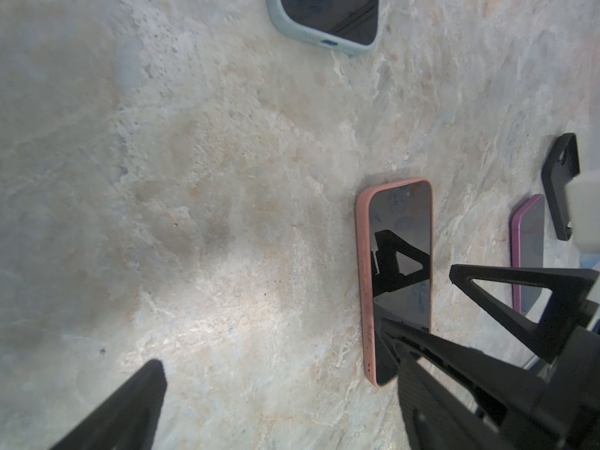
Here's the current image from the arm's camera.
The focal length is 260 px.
[request] Assuming they are the same real size, which would fill more of this camera's frame, the purple-cased phone seen at 528,219 or the pink-cased phone seen at 363,201?
[reply] the pink-cased phone
[request] Were the wrist camera rolled upside down about its lens axis, would the pink-cased phone seen at 363,201 show up to the left or right of the purple-cased phone seen at 528,219?
[reply] right
[request] If this image is rotated 90 degrees clockwise, would the pink-cased phone seen at 363,201 end up below or above the gripper?
[reply] below
[request] Imagine wiping the image blank with a sideways stroke beginning at the right border. Does the purple-cased phone seen at 528,219 vanish ahead of the centre point?
[reply] yes
